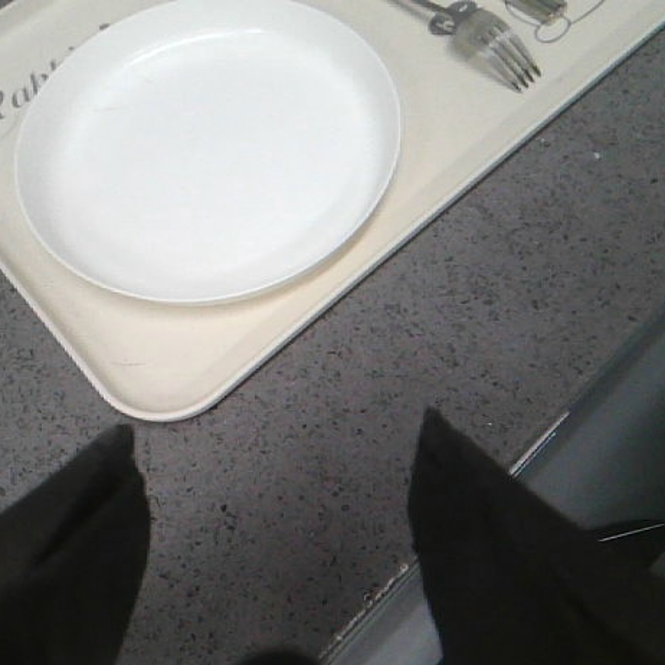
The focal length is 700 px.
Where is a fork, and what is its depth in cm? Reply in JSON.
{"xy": [480, 32], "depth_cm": 36.0}
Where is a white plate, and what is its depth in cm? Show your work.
Position in the image: (212, 144)
Opposite edges: (16, 151), (397, 151)
Apparent size = 397 - 16 = 381 px
Real size ≈ 18.2 cm
Distance = focal length × real size / apparent size = 700 × 18.2 / 381 = 33.4 cm
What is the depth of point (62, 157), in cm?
35.5
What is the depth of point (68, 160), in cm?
35.5
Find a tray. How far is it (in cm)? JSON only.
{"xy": [160, 360], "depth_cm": 30.5}
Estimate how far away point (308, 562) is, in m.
0.262
